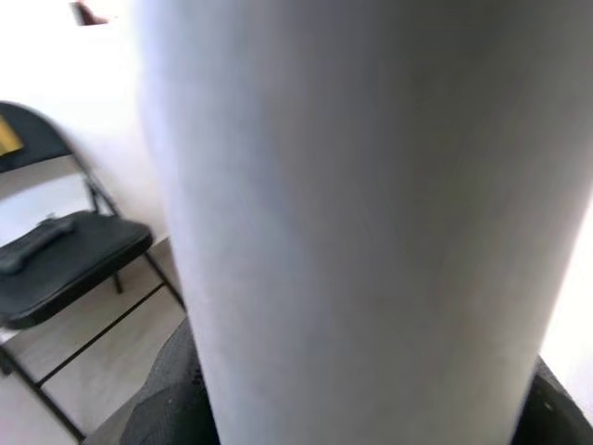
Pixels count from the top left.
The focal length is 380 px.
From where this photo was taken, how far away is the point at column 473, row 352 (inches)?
2.1 inches
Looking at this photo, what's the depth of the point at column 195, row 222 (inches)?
2.2 inches
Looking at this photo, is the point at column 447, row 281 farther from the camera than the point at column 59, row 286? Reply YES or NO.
NO
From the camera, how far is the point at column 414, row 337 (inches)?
2.0 inches
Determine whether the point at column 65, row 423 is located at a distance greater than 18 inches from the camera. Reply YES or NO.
YES
